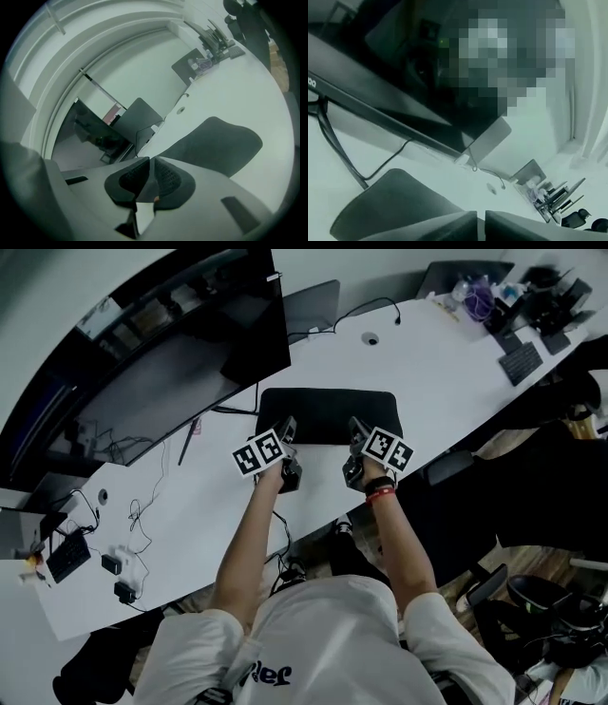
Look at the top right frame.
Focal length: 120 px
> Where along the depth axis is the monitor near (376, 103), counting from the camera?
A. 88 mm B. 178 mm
B
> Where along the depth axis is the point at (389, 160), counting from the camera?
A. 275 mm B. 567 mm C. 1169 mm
A
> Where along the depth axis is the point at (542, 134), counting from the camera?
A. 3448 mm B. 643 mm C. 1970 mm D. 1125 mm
D
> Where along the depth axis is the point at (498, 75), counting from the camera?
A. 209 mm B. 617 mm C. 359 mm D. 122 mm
A
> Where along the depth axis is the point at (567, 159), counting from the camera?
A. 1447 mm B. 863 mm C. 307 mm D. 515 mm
A
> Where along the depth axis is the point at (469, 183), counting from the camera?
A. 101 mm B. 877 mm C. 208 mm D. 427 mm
D
